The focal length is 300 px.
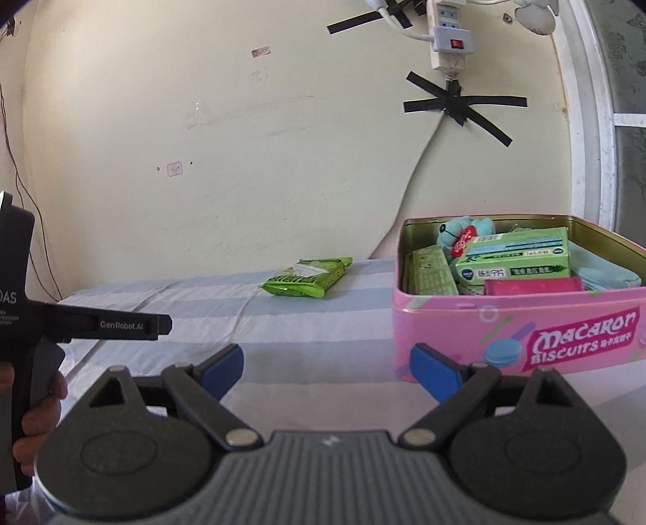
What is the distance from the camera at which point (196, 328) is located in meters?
0.335

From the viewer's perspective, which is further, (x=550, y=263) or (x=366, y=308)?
(x=366, y=308)

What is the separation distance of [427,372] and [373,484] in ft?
0.264

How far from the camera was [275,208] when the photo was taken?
1.615 feet

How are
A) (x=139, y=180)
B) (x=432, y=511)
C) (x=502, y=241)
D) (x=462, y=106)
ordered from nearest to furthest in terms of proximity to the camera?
(x=432, y=511), (x=502, y=241), (x=462, y=106), (x=139, y=180)

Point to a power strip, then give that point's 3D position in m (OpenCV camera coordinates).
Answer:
[448,38], at (0.168, -0.346, 0.305)

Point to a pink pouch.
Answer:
(532, 287)

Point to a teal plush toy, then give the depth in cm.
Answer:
(460,231), 37.6 cm

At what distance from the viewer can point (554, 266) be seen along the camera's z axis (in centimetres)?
22.2

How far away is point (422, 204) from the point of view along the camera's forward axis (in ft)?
1.545

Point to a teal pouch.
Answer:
(606, 271)

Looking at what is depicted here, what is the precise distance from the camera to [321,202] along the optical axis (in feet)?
1.585

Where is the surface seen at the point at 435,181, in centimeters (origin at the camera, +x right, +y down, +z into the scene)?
(17.0, -15.9, 45.5)

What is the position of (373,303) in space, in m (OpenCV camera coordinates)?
(0.049, 0.029, 0.346)

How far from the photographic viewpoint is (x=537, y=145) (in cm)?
40.8

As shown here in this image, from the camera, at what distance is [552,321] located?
161 mm

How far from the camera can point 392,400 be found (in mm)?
197

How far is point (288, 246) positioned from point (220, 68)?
35.0cm

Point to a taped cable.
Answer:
(420, 157)

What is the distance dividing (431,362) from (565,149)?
0.567m

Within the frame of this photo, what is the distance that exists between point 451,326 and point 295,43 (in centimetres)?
48.1

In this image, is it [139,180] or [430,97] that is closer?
[430,97]

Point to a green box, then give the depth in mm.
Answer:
(516, 259), 248 mm
